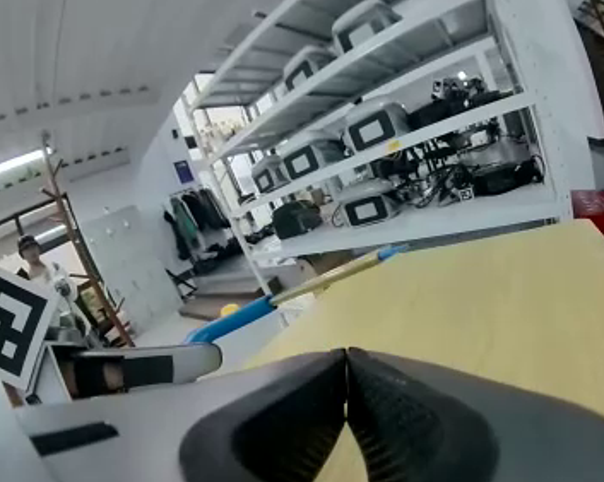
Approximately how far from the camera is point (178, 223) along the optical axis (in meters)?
4.604

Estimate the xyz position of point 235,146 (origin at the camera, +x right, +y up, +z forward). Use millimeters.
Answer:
(-457, 624, 1674)

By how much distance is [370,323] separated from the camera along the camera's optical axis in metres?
0.428

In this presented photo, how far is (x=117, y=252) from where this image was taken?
3.674 meters

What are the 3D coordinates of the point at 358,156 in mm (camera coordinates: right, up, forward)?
(246, 381, 1102)

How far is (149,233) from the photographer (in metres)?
4.349

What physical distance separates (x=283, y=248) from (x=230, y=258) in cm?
345.5

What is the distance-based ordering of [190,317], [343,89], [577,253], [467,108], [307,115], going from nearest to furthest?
[577,253] → [467,108] → [343,89] → [307,115] → [190,317]

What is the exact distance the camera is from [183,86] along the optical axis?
8.687 ft

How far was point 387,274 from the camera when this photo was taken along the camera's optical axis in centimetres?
58.3

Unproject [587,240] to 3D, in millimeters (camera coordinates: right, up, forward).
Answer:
(476, -6, 280)

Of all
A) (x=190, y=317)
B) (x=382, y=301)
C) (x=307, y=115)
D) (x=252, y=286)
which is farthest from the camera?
(x=190, y=317)

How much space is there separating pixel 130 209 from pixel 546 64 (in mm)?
5041

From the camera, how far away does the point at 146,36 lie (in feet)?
6.255

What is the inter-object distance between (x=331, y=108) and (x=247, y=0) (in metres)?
1.247

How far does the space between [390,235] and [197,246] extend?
4.234 m

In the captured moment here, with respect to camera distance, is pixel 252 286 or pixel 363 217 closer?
pixel 363 217

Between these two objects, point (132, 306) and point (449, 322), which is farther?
point (132, 306)

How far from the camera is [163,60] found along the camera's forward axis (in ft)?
7.796

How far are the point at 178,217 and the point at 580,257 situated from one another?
16.650 ft

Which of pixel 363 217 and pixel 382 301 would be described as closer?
pixel 382 301

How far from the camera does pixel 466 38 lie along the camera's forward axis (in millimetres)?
974

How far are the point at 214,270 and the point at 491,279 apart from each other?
14.856 ft
